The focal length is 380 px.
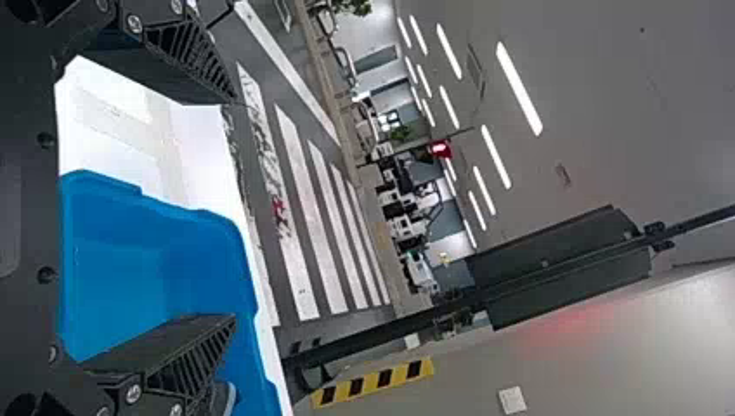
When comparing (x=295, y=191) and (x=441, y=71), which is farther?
(x=441, y=71)

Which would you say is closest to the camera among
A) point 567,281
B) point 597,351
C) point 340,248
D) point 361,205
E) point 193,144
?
point 193,144

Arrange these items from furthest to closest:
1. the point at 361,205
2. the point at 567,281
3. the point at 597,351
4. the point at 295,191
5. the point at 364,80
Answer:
the point at 364,80, the point at 361,205, the point at 295,191, the point at 597,351, the point at 567,281

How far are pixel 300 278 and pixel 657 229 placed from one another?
2.29m

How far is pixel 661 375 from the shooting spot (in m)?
2.00

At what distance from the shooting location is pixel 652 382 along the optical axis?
2003 mm

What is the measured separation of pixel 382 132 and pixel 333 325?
5.34m

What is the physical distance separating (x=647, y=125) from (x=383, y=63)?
6178 mm

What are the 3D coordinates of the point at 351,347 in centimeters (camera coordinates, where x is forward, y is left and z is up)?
(167.2, 10.0, -62.9)

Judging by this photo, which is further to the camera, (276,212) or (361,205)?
(361,205)

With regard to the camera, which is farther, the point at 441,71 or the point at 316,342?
the point at 441,71

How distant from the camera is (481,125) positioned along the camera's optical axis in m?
6.90

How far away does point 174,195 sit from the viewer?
0.51 m

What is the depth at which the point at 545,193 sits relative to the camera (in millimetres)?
5058

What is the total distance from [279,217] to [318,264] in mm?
703

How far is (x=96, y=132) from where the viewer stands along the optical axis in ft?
1.36

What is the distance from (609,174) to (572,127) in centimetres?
62.8

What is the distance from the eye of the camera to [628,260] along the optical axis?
157.5cm

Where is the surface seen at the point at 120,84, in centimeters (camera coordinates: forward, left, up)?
(48.5, 32.9, 15.9)

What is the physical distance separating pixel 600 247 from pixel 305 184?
2.97 metres

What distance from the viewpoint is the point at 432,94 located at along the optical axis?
7.54m

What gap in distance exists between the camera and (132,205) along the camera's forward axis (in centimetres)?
33.5

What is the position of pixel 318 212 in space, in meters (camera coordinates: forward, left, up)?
(4.078, 0.597, -0.066)
